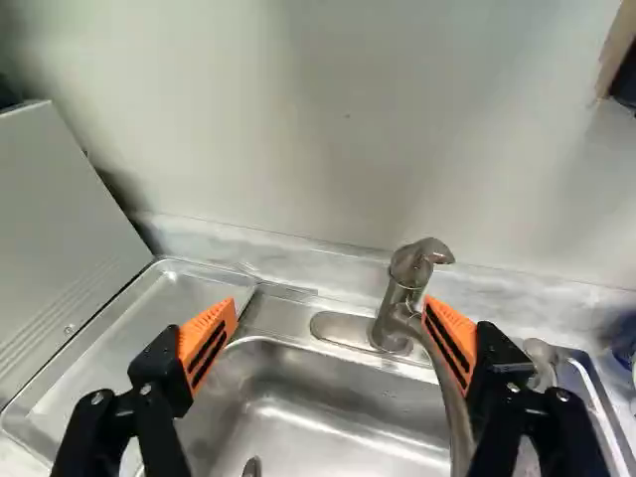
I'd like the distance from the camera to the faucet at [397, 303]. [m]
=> 0.294 meters
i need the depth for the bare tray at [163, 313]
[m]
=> 0.430 meters
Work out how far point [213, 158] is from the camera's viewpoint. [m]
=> 0.368 meters
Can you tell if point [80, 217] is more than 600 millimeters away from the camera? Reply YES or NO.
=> NO
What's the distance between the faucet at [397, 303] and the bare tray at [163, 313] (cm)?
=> 41.1 centimeters
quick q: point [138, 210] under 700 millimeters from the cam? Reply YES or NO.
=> YES
